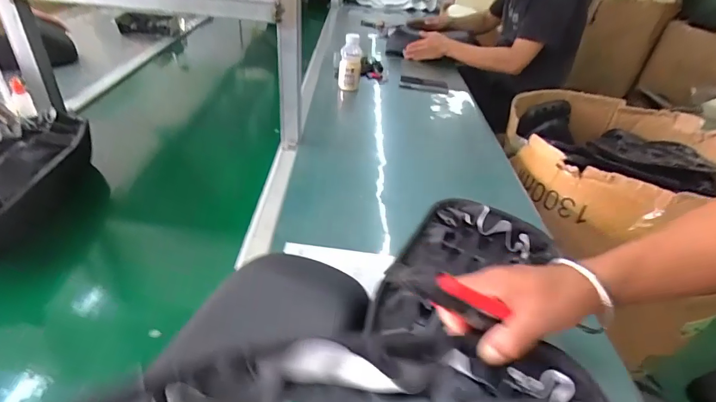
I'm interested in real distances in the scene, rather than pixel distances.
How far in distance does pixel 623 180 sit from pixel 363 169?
54.9 centimetres

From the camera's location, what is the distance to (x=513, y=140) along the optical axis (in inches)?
44.93

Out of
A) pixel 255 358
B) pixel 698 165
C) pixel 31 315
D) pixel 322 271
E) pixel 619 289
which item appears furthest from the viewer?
pixel 698 165

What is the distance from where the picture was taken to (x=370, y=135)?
1.360 metres

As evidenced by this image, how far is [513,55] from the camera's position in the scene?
5.015ft

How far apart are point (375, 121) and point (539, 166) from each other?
21.34 inches

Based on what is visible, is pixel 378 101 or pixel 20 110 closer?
pixel 20 110

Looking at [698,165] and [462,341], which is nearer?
[462,341]

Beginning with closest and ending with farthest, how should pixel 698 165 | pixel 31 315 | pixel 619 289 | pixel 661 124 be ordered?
pixel 619 289 → pixel 31 315 → pixel 698 165 → pixel 661 124

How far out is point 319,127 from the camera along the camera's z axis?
1237mm

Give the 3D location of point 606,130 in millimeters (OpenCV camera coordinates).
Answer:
(847, -242, 1413)

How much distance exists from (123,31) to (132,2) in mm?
933

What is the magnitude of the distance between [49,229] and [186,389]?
0.631m

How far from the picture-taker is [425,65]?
159.8 cm

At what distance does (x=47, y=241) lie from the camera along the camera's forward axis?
71.3 centimetres

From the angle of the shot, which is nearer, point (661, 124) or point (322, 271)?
point (322, 271)

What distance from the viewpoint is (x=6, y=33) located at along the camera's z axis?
873mm

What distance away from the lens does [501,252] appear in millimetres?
592

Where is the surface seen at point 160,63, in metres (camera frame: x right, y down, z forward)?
(-0.827, -0.576, 1.740)

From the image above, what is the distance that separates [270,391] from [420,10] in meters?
2.691

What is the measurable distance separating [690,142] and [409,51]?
97.7 centimetres

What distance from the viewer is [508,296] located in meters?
0.317

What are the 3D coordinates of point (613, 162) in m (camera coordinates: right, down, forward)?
(0.676, -0.102, 1.098)
